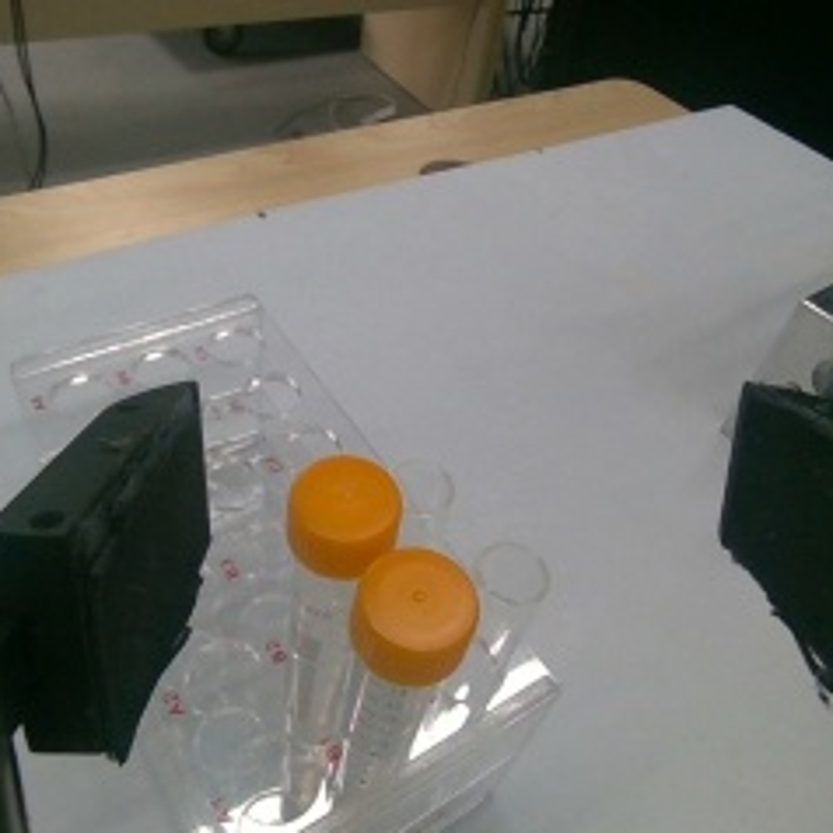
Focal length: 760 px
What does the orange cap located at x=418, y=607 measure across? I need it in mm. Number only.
20

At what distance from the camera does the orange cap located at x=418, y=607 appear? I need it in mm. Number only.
123

